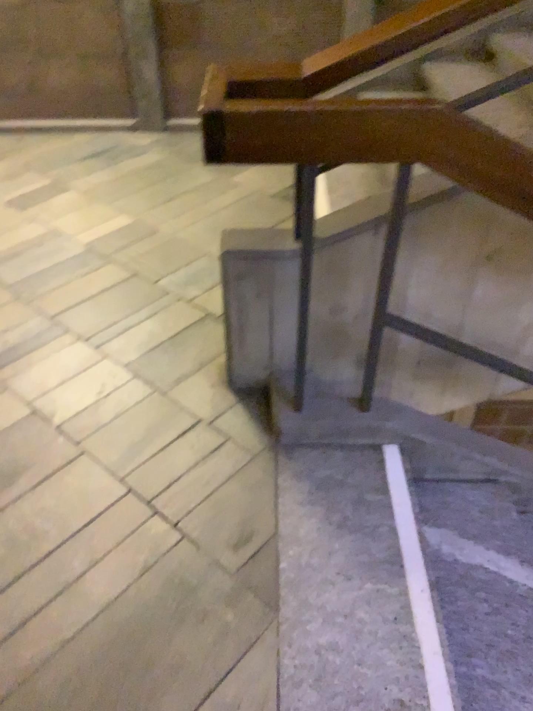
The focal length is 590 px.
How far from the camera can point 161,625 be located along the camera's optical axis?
1.31 metres

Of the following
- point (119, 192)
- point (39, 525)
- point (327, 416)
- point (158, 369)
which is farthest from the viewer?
point (119, 192)

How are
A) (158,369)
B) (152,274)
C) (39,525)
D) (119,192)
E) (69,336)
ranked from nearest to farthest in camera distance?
(39,525) → (158,369) → (69,336) → (152,274) → (119,192)

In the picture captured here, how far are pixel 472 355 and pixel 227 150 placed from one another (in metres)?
1.02

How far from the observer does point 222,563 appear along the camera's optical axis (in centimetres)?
142

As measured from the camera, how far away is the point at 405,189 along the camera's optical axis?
154 cm

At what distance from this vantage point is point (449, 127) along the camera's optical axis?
1197 millimetres

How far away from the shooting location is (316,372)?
1838mm

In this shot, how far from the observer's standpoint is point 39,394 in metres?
1.89

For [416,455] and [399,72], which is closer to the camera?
[416,455]

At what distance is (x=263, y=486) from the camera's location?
1.61m

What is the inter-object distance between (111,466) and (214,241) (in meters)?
1.27

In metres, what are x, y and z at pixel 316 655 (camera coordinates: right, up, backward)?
(0.11, -0.65, -1.26)

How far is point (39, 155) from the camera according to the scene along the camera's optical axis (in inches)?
138

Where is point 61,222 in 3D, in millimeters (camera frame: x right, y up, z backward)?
(-970, 597, -2820)

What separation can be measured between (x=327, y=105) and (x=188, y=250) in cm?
148

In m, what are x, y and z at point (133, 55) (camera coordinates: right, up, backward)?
(-0.75, 1.67, -3.39)

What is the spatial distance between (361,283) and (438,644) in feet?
3.02

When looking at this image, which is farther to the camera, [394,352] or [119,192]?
[119,192]

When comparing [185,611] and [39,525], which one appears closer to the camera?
[185,611]

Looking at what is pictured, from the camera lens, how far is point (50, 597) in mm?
1360

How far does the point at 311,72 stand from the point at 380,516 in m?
1.08

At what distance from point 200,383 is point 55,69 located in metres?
2.54
